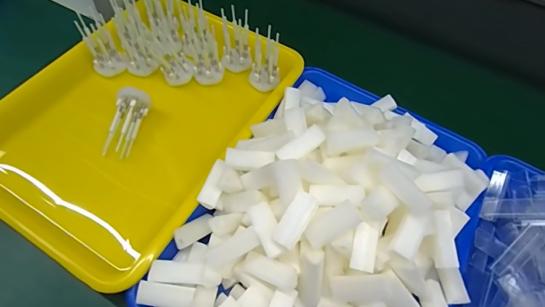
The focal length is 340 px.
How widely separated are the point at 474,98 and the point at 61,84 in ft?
6.050

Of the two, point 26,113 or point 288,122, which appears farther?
point 26,113

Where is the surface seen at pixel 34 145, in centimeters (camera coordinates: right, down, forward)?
(-27.8, -1.0, 40.6)

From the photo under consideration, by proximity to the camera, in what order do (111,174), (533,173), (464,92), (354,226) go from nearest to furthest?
(354,226), (533,173), (111,174), (464,92)

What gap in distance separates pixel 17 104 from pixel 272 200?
304 millimetres

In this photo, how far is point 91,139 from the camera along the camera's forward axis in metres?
0.458

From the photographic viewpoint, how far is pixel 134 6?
0.421 m

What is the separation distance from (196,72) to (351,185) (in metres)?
0.246

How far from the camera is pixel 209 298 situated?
0.283 metres

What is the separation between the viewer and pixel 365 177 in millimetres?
280

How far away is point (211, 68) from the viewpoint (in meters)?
0.424

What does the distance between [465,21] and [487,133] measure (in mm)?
562

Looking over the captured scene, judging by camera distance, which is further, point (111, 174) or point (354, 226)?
point (111, 174)

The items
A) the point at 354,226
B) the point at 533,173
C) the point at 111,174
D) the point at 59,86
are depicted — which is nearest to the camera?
the point at 354,226

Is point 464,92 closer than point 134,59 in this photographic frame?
No

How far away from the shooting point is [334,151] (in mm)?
309

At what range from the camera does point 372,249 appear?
0.265 m

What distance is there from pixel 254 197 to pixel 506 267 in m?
0.244

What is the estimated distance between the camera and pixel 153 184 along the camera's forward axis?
1.748 feet

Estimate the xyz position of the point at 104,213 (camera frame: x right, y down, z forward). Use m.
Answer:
(-0.247, 0.088, 0.507)

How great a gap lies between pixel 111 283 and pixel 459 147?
37.8 cm

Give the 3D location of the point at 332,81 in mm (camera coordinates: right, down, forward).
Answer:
(75, -90, 431)

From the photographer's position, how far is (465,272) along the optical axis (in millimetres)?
333
